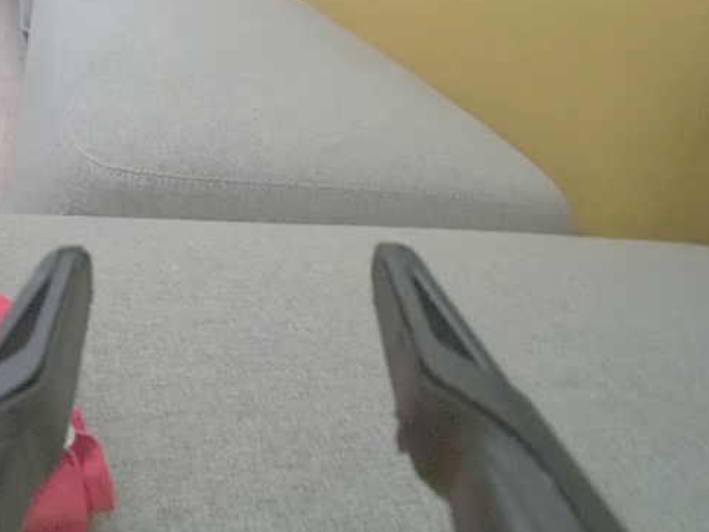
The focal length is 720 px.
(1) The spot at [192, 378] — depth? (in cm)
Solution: From the viewpoint of this photo, the spot at [192, 378] is 30 cm away.
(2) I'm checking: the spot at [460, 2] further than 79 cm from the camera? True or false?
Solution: true
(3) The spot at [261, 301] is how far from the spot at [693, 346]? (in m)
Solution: The spot at [261, 301] lies at a distance from the spot at [693, 346] of about 0.27 m.
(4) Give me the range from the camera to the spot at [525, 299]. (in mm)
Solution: Looking through the camera, the spot at [525, 299] is about 459 mm away.
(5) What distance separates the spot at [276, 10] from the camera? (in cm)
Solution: The spot at [276, 10] appears at a camera distance of 125 cm.
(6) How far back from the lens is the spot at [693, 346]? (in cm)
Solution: In camera coordinates, the spot at [693, 346] has a depth of 47 cm.
